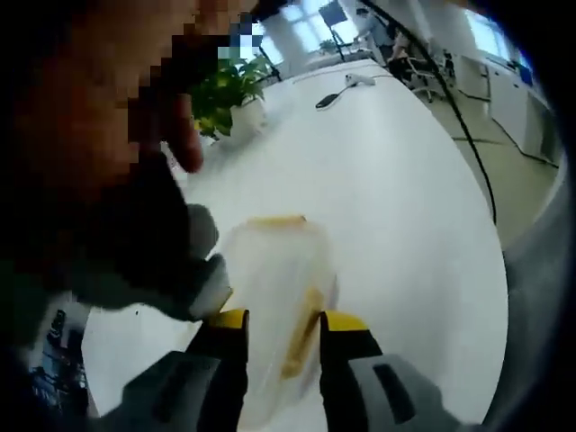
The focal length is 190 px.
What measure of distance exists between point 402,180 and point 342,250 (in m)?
0.137

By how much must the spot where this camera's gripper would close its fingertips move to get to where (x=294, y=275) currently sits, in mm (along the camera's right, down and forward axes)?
(14, 11, 92)

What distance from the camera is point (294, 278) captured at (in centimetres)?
21.4

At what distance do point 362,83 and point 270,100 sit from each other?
1.825 ft

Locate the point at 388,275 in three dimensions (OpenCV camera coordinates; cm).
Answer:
(10.4, 5.3, 16.7)

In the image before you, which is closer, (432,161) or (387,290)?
(387,290)

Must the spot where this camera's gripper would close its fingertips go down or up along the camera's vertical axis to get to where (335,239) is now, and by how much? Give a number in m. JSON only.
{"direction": "up", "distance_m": 0.030}

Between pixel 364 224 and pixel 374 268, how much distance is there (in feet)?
0.195

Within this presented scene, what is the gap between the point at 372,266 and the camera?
0.181 m

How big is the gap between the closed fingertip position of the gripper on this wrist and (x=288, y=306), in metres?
0.081

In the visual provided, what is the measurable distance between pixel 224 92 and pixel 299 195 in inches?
15.09

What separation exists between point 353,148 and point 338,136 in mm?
65

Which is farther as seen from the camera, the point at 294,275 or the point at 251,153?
the point at 251,153

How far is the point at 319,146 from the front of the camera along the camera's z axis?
36.9cm

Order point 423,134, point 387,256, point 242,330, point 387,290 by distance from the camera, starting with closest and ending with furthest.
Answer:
point 242,330 → point 387,290 → point 387,256 → point 423,134

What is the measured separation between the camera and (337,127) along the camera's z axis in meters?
0.392

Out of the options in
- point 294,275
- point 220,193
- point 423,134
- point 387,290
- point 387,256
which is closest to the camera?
point 387,290

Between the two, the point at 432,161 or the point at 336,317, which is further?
the point at 432,161

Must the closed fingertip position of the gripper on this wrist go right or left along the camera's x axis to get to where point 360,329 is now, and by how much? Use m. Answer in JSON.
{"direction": "right", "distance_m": 0.041}

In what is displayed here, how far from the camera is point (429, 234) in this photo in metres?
0.167

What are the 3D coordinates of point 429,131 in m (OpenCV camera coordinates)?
(0.281, -0.178, 0.256)

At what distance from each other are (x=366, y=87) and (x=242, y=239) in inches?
26.52

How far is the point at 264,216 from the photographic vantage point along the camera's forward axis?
0.999 ft

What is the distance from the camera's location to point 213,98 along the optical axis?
1.330 ft

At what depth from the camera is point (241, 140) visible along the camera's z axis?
0.566m

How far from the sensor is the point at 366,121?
358 millimetres

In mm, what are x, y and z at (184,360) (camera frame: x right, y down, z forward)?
(-36, 49, 47)
